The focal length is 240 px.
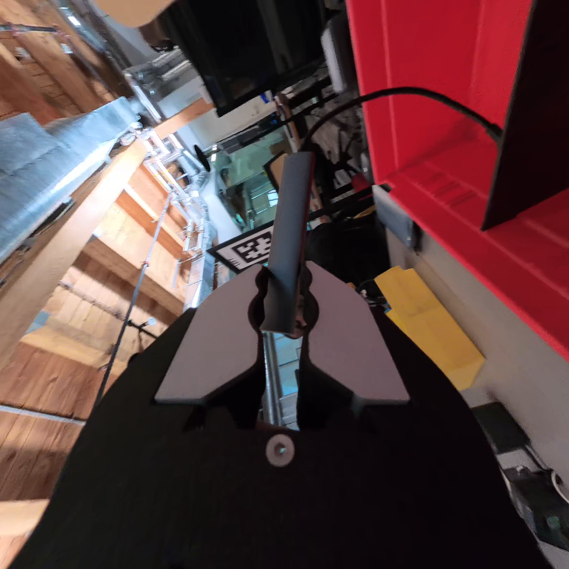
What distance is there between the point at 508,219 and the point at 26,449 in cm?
298.9

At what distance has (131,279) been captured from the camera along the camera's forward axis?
10.930 ft

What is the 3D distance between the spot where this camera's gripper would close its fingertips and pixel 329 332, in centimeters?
6.8

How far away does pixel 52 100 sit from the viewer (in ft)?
9.666

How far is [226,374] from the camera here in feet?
0.224

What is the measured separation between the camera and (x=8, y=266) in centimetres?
193.9

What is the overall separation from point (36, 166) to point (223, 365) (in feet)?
9.091

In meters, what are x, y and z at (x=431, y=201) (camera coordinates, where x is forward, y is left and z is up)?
(0.236, -0.146, 0.082)

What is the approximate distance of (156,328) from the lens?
351.2cm

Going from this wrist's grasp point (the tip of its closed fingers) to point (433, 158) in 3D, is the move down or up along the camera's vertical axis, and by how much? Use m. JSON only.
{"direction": "up", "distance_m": 0.133}

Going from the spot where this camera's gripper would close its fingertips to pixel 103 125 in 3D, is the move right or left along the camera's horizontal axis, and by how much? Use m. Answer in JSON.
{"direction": "left", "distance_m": 2.140}

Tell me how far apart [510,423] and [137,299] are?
12.753ft

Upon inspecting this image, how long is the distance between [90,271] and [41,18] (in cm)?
395.8

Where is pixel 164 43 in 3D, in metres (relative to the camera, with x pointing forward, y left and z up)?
(1.421, 0.717, 1.435)

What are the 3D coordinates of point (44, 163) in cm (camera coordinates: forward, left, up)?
(192.0, 192.9, 97.6)

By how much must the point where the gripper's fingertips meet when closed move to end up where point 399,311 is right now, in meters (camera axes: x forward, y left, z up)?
(0.429, -0.277, -0.075)

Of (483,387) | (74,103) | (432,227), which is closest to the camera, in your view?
(432,227)

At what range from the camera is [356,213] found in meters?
1.244

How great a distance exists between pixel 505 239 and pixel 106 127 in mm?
4018

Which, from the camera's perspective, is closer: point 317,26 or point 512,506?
point 512,506

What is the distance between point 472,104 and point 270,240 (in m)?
0.669

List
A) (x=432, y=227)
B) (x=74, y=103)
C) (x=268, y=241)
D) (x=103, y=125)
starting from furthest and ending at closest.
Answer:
(x=74, y=103) > (x=103, y=125) > (x=268, y=241) > (x=432, y=227)

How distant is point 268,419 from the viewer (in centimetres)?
421.8

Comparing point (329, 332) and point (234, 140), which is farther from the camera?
point (234, 140)

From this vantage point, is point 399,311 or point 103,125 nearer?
point 399,311

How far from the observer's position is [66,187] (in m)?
2.077

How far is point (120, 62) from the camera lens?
4071mm
